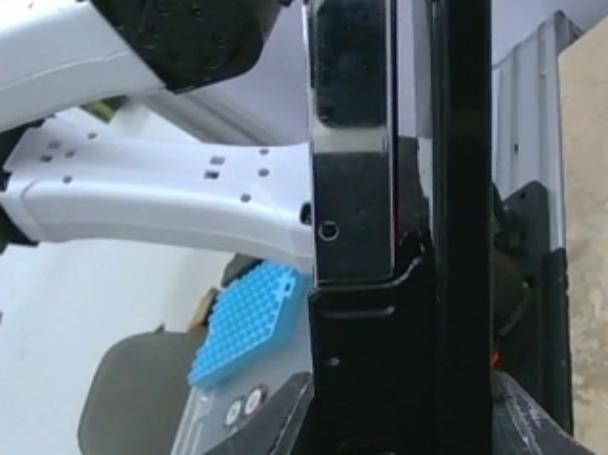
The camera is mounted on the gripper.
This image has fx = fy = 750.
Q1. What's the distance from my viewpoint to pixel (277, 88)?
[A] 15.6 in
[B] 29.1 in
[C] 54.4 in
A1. B

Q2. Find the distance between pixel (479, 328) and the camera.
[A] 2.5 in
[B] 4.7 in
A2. B

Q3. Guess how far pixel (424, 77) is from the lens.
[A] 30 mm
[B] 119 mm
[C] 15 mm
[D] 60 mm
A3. B

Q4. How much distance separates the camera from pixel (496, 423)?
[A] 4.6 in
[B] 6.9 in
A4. A

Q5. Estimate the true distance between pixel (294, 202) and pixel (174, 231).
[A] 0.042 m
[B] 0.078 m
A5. B

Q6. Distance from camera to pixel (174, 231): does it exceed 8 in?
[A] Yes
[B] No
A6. A

